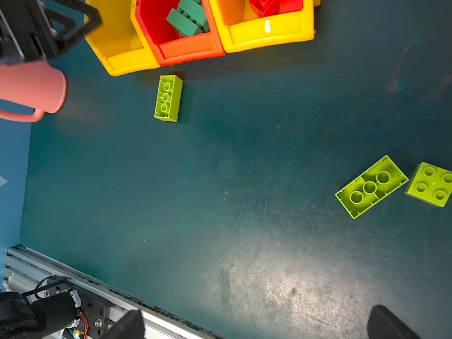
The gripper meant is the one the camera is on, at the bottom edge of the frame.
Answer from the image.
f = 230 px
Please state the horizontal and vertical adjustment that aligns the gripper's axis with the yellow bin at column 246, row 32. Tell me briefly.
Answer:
Go 0.006 meters to the left and 0.133 meters up.
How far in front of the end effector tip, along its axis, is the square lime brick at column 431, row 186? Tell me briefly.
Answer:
I'd say 0.146 meters.
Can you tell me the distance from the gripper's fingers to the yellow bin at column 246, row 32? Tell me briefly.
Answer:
Approximately 0.314 meters.
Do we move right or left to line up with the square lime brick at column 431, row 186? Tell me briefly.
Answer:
Right.
